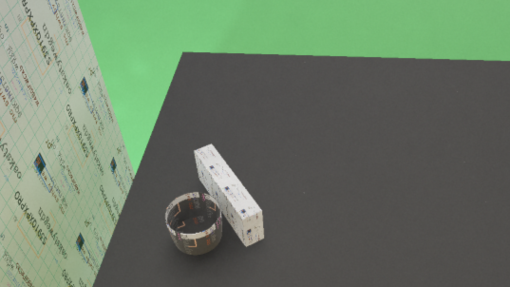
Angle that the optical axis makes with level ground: 42°
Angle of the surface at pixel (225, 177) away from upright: 90°
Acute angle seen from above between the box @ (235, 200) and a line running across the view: 61°
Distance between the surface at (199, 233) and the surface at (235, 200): 9 cm
